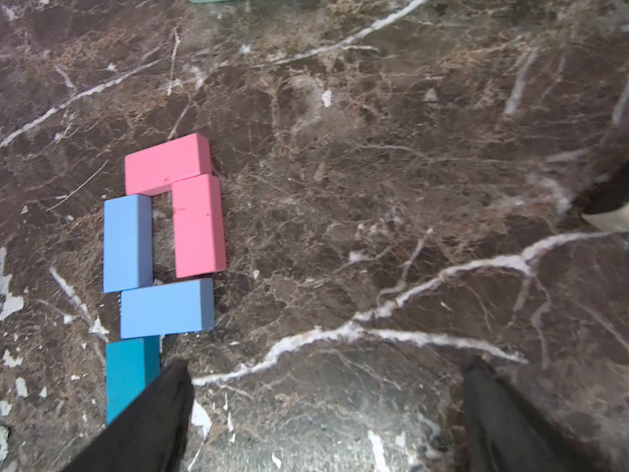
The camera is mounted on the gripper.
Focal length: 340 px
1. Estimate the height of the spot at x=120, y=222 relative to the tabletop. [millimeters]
15
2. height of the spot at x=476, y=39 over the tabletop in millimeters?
0
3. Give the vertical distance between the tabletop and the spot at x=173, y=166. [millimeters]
15
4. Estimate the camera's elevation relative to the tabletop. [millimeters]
208
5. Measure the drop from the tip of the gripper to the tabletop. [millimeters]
108
